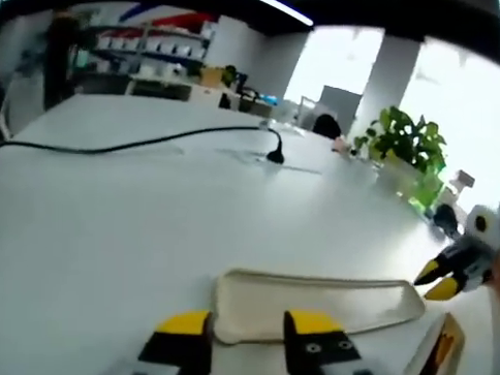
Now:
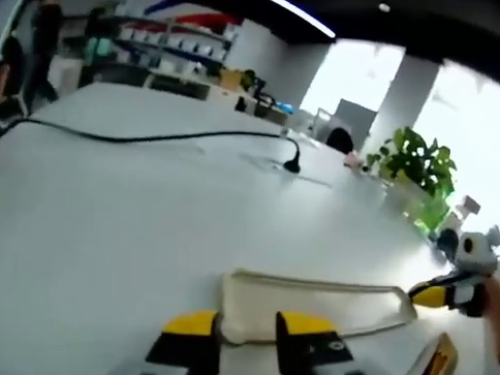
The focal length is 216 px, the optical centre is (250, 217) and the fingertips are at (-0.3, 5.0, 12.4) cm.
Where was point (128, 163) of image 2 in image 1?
[110, 173]
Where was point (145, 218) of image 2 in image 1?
[128, 226]
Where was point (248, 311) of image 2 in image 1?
[244, 310]
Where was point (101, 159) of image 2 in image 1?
[85, 171]
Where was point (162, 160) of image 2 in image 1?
[143, 166]
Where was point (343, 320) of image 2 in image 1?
[349, 317]
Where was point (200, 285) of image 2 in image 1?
[193, 287]
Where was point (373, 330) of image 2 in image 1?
[380, 326]
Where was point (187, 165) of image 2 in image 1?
[172, 168]
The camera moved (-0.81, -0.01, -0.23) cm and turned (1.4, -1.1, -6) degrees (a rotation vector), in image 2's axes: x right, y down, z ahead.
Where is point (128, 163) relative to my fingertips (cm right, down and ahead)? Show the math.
Same point in image 1: (110, 173)
Lens distortion: too large to triangulate
Depth ≈ 21.1 cm
Right of the camera ≈ -13.8 cm
Down from the camera ≈ -6.1 cm
Offset = (right, down, depth) − fingertips = (-13.8, -6.1, 21.1) − (-0.3, 5.0, 12.4) = (-13.5, -11.1, 8.7) cm
Between the fingers? no
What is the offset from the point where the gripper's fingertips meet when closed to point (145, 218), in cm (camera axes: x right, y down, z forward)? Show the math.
Same point in image 1: (128, 226)
Lens distortion: significant, but it mostly cancels in the depth
Corrected for the turn = (128, 226) rotated by (-1.4, 1.1, 6) degrees = (133, 219)
Shift in x = 133 − 145 = -12 px
Pixels from centre = 133 − 250 = -117 px
Depth = (focal length × move right − pixels from centre × move ahead) / shift = (216 × (-0.81) − (-117) × (-0.23)) / (-12) = (-174.96 − 26.91) / (-12) = -201.87 / (-12) = 16.8 cm
Right of the camera ≈ -8.9 cm
Down from the camera ≈ 0.1 cm
Offset = (right, down, depth) − fingertips = (-8.9, 0.1, 16.8) − (-0.3, 5.0, 12.4) = (-8.6, -4.9, 4.4) cm
Between the fingers? no
